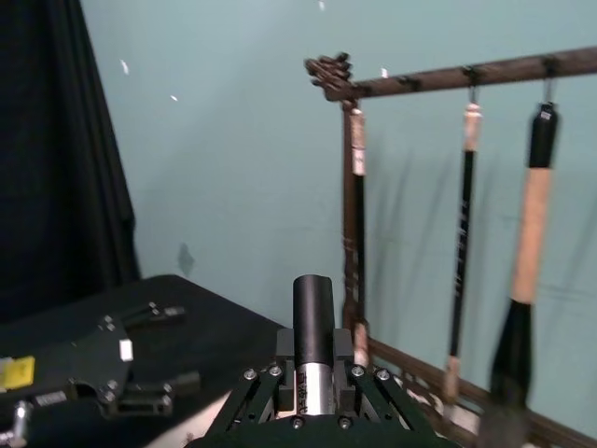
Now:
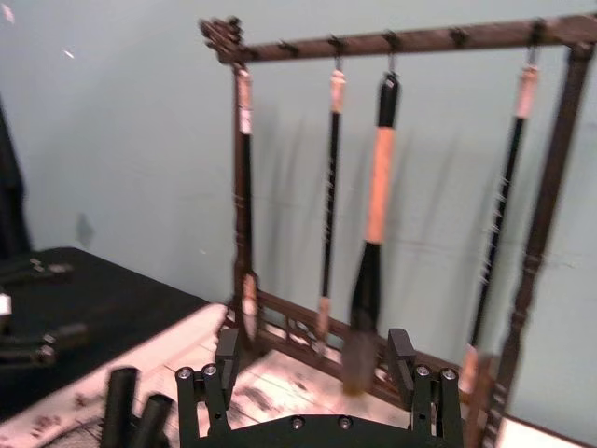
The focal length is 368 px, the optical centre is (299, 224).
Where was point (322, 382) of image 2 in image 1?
hidden
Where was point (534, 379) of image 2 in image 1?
out of view
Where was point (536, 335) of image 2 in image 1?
out of view
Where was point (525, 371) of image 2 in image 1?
out of view
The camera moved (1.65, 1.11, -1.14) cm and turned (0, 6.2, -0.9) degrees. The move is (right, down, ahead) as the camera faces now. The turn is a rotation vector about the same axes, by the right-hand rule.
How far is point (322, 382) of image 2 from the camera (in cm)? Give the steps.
In image 1: hidden, so can't triangulate
Estimated depth ~ 42.8 cm
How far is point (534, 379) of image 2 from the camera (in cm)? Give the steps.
In image 1: out of view, so can't triangulate
Estimated depth ~ 35.3 cm
